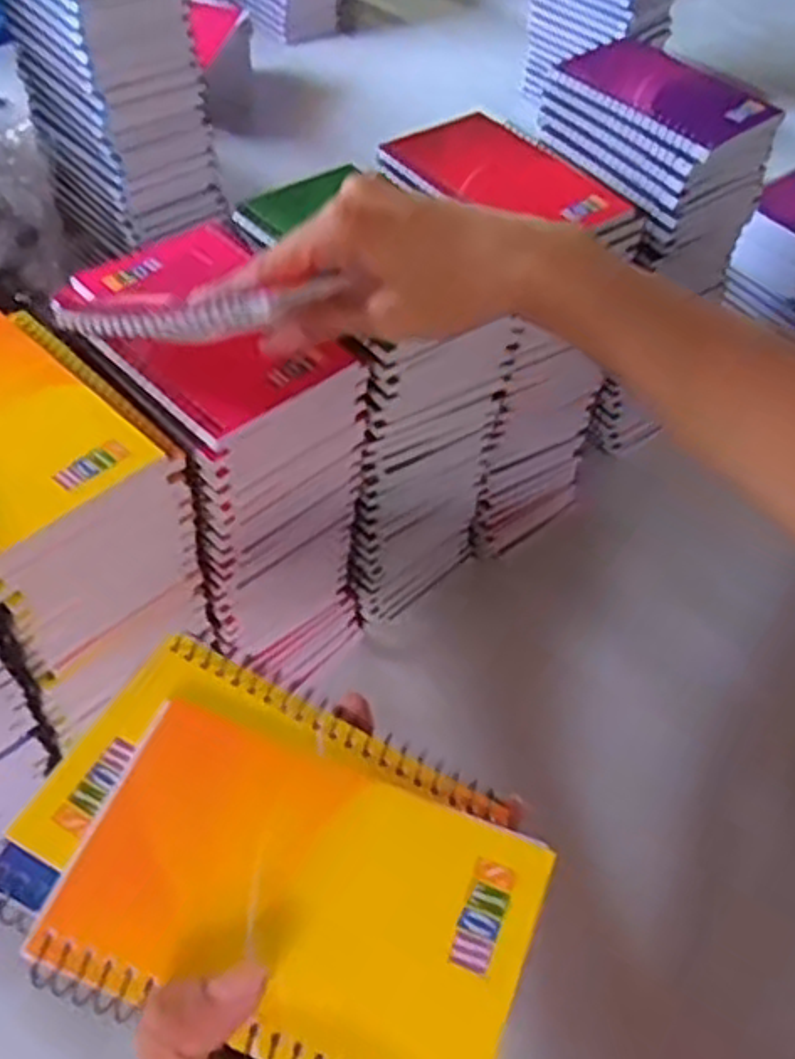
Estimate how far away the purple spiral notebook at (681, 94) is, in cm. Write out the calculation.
Edge pixels: (579, 55), (769, 150)
Actual size ≈ 13.7 cm
Apparent size = sqrt((769 - 579)^2 + (150 - 55)^2) = 212 px
Focal length ≈ 970 px
Distance from the camera = focal length * actual size / apparent size = 970 * 13.7 / 212 = 62.7 cm
